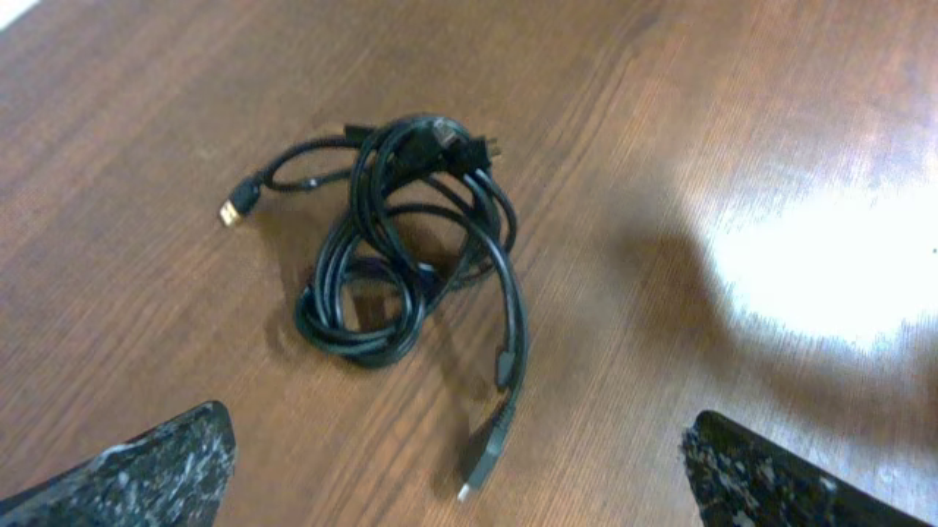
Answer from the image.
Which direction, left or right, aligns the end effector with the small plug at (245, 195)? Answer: Left
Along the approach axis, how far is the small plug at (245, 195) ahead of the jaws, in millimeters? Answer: 212 millimeters
